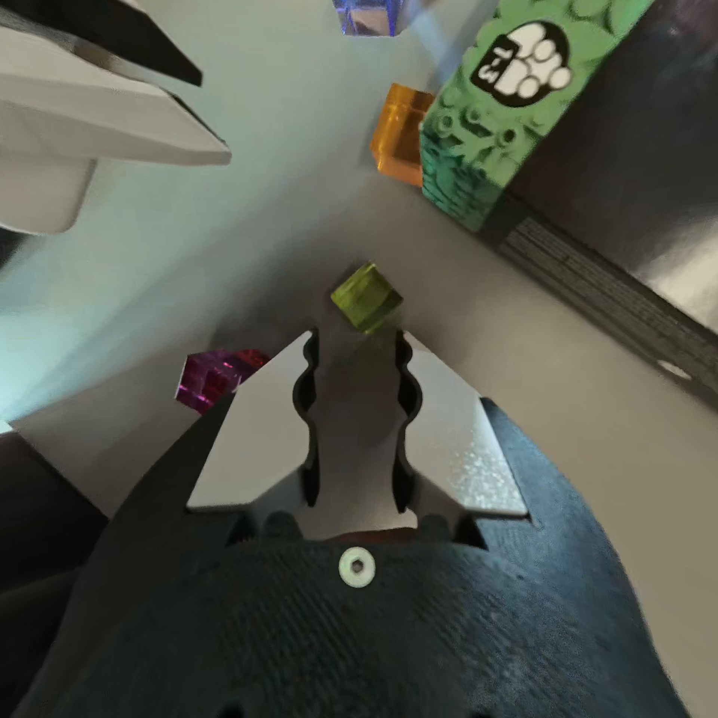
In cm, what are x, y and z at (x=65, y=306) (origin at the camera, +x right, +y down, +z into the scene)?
(-20.9, -3.7, 21.4)

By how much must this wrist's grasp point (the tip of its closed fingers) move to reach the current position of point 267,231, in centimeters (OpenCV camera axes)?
(-5.1, -5.7, 1.6)

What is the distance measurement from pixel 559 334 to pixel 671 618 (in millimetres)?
153

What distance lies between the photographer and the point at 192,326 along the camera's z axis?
191mm

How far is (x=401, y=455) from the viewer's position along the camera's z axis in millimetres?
74

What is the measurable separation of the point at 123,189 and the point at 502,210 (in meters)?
0.22

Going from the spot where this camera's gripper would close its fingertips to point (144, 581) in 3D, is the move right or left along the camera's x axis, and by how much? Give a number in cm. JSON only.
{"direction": "left", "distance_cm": 3.6}

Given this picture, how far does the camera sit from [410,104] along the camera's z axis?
0.413 feet

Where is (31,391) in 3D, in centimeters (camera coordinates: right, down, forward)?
(-26.0, 2.6, 23.9)

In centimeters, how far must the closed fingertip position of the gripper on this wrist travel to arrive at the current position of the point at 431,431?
8.2

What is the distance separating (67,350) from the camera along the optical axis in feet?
0.73

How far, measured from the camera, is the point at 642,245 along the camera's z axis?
8.0cm

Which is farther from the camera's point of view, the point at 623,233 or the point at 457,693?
the point at 623,233

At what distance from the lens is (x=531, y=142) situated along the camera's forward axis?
0.08 m

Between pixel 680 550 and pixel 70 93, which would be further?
pixel 680 550

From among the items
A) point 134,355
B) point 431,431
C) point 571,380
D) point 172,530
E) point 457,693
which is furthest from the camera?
point 134,355

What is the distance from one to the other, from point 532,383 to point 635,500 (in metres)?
0.07

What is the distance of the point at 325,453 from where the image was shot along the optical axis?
18.3 centimetres

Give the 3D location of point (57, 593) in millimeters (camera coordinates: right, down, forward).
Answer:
(-207, 161, 207)

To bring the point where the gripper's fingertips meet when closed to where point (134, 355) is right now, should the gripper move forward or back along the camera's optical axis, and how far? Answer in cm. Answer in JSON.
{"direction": "forward", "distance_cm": 5.4}

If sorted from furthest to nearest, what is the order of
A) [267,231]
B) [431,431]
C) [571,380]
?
[267,231], [571,380], [431,431]

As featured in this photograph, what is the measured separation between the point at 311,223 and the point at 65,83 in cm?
9.9

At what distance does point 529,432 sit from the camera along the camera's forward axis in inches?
5.97

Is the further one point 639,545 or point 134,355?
point 134,355

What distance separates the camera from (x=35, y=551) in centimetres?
21.8

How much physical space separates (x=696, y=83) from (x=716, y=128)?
0.01 meters

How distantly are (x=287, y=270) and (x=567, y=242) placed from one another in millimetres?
131
